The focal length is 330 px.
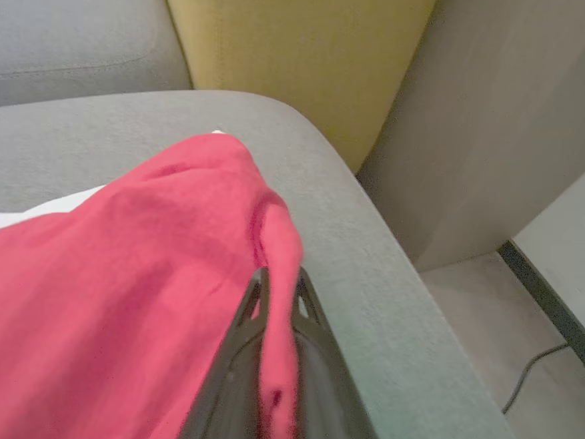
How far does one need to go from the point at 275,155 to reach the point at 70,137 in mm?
166

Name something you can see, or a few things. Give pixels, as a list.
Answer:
- garment (83,285)

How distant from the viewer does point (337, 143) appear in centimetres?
54.9

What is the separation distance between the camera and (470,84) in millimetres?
459

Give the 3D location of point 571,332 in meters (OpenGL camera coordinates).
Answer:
(0.537, -0.217, -0.622)

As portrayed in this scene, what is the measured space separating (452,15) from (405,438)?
50.6 cm

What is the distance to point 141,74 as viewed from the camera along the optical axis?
428mm

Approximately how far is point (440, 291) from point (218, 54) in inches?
22.69

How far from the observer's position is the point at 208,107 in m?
0.33

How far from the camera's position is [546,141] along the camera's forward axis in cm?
43.8

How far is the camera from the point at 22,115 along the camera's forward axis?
0.898 ft

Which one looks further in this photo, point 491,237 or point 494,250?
point 494,250

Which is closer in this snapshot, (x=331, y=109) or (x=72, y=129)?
(x=72, y=129)

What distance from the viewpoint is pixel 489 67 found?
0.43 metres

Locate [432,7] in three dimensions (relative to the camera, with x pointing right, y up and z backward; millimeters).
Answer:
(175, 265, -437)

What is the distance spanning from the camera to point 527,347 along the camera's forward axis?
0.60 metres

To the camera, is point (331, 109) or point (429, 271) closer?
point (331, 109)

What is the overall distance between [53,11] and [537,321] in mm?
962
